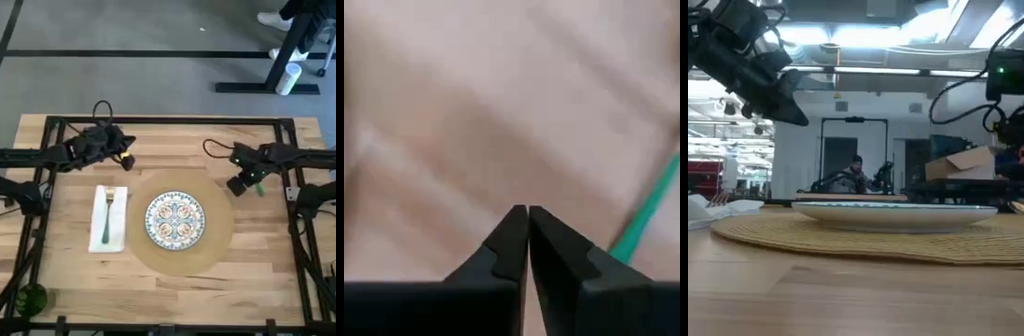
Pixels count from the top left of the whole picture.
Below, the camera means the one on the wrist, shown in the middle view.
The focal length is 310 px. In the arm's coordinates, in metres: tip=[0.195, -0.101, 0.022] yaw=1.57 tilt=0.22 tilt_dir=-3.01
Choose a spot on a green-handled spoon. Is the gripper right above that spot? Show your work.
Green-handled spoon: at (651, 213)
Spot straight below the gripper: (528, 195)
Error right in the image ≈ 0.061 m
Error up in the image ≈ -0.009 m
Image right, in the arm's axes = (cos(yaw), sin(yaw)) = (cos(1.57), sin(1.57)) = (0.001, 1.000)
Image up, in the arm's axes = (-sin(yaw), cos(yaw)) = (-1.000, 0.001)
Move = error right × image right + error up × image up = 0.061 × (0.001, 1.000) + (-0.009) × (-1.000, 0.001) = (0.009, 0.061) m
New position = tip + move = (0.195, -0.101) + (0.009, 0.061) = (0.204, -0.040) m
Length of the move = √(0.009² + 0.061²) = 0.062 m
Lined up (within 0.02 m)? 0.062 ≥ 0.02, so no
